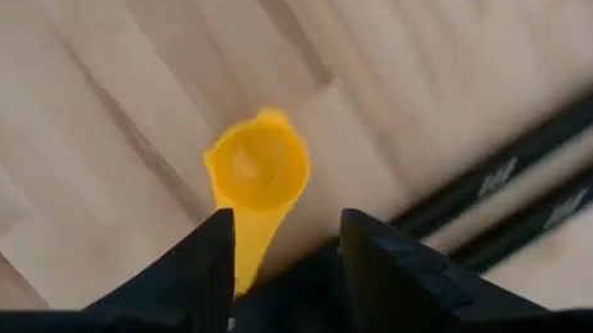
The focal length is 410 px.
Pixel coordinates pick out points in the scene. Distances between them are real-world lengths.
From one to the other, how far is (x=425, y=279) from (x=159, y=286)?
43 millimetres

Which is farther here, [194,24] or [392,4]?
[392,4]

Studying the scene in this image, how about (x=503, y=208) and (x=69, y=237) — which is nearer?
(x=69, y=237)

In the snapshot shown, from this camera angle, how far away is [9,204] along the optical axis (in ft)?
0.91

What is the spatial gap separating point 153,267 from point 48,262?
0.28 metres

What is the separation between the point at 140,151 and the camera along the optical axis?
0.28 meters

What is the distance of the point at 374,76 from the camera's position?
0.996 feet

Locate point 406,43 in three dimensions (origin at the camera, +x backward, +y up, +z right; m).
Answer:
(-0.302, 0.089, 0.078)

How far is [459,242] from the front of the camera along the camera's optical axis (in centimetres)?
34.0

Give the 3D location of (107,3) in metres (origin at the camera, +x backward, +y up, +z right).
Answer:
(-0.259, 0.109, -0.127)

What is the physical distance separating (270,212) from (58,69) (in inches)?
6.86

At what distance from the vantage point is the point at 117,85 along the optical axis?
0.27m

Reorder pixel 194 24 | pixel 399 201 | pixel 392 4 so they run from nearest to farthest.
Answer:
pixel 194 24, pixel 392 4, pixel 399 201

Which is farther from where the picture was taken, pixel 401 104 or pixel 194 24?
pixel 401 104

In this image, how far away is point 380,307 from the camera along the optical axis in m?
0.09

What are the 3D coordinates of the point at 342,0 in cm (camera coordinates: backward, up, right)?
(-28.7, 11.6, 3.2)

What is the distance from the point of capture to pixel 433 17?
0.988 feet

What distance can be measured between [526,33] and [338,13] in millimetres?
143

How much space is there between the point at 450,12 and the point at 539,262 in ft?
0.71

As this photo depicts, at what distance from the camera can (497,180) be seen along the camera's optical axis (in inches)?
12.80

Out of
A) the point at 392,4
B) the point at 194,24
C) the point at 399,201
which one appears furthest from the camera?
the point at 399,201

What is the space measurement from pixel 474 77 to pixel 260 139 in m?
0.17

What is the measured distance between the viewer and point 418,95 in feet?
1.03
